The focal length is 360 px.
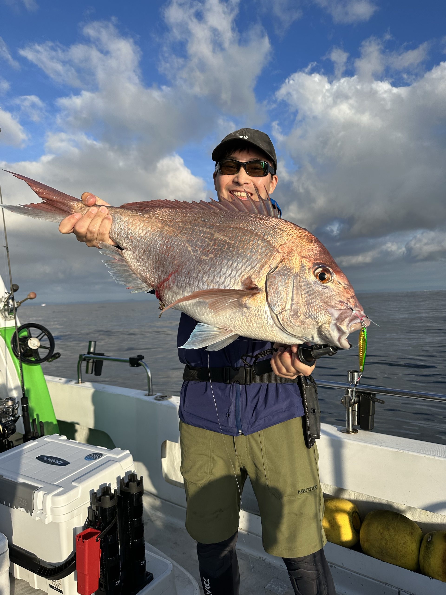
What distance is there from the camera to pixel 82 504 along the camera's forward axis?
6.61 ft

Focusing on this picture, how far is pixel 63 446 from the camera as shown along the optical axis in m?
2.55

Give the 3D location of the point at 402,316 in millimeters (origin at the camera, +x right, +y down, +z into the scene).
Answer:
(16072, 1716, 32094)

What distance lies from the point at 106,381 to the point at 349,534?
1165 cm

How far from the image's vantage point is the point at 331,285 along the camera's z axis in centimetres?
146

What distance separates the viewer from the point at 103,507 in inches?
76.0

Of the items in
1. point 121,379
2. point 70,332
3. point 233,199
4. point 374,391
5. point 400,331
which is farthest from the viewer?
point 70,332

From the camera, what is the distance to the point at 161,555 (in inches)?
105

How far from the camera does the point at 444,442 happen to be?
7.12 m

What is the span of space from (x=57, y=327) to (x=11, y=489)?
41.8 metres

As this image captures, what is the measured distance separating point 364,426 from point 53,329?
1547 inches

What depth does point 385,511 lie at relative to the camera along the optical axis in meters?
2.73

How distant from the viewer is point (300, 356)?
1579mm

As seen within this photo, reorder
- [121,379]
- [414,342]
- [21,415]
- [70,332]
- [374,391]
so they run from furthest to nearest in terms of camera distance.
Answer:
[70,332], [414,342], [121,379], [21,415], [374,391]

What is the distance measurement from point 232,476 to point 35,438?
2001mm

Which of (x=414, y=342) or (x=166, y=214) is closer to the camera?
(x=166, y=214)

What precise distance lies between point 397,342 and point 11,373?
57.8 feet

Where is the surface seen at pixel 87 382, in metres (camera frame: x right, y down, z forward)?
(-1.70, 1.07, 4.52)

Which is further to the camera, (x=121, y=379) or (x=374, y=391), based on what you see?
(x=121, y=379)

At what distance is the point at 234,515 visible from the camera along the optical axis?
200 cm

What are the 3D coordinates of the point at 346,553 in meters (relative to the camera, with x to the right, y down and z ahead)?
(0.93, 1.93, 2.70)

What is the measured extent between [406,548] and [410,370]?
1112 centimetres

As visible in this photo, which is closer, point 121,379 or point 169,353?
point 121,379
